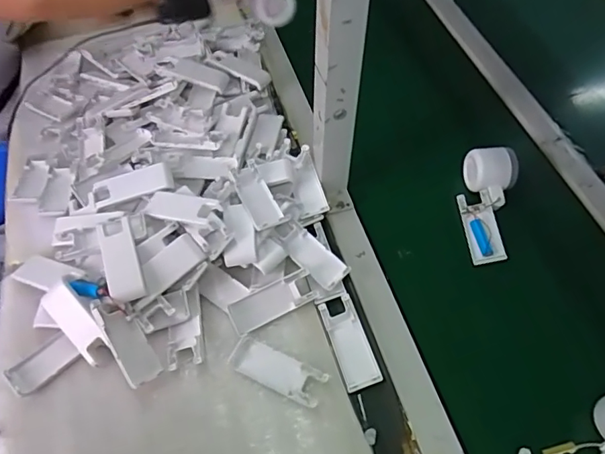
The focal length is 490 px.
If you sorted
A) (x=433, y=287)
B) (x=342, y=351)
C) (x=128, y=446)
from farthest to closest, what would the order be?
(x=433, y=287)
(x=342, y=351)
(x=128, y=446)

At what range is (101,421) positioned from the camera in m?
0.503

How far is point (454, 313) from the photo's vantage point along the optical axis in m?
0.805

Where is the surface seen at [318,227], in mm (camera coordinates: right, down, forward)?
(21, 0, 633)

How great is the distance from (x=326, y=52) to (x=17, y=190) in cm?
45.7

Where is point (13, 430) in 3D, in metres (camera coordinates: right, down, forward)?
(-0.294, 0.207, 0.493)

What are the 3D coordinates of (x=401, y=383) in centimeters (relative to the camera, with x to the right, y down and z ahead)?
(11.0, 17.5, 55.5)

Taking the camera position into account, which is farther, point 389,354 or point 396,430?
point 389,354

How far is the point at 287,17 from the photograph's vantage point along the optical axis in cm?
74.0

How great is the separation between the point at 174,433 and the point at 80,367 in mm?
132

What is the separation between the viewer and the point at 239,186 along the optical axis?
62.5cm

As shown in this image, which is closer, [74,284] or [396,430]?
[396,430]

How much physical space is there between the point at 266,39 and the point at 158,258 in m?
0.444

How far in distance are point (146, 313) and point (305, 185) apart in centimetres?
25.3

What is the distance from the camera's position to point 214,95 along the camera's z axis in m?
0.728

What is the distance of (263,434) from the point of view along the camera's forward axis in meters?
0.499

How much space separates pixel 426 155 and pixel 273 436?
0.442m

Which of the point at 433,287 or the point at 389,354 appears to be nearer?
the point at 389,354

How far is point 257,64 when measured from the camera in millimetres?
792

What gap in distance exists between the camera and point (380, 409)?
51.3 cm

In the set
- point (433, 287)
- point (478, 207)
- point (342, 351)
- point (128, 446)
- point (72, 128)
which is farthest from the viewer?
point (433, 287)

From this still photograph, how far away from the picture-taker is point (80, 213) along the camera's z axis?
61.6cm

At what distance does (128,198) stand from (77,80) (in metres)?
0.285
